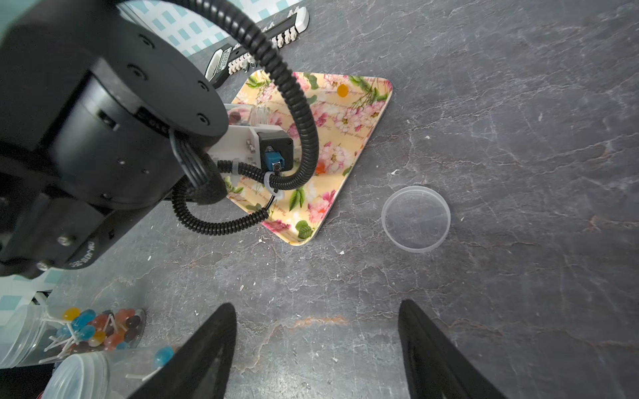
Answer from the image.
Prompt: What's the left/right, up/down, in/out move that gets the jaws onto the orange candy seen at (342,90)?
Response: Travel 36 mm to the right, 69 mm up and 275 mm forward.

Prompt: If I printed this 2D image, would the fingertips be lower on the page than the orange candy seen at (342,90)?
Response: Yes.

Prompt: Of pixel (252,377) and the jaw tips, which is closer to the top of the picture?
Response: The jaw tips are closer to the top edge than pixel (252,377).

